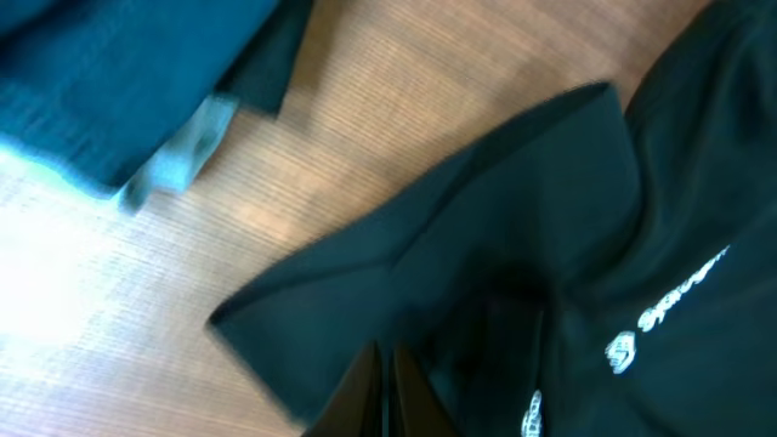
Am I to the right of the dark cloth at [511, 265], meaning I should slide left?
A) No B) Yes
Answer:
A)
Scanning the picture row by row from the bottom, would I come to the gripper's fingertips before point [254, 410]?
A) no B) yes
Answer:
A)
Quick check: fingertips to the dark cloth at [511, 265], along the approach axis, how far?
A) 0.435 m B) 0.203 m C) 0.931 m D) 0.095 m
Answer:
D)
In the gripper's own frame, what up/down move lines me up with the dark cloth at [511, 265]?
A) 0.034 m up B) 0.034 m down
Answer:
B)
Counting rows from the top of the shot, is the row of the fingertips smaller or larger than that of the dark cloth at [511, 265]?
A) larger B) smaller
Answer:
A)
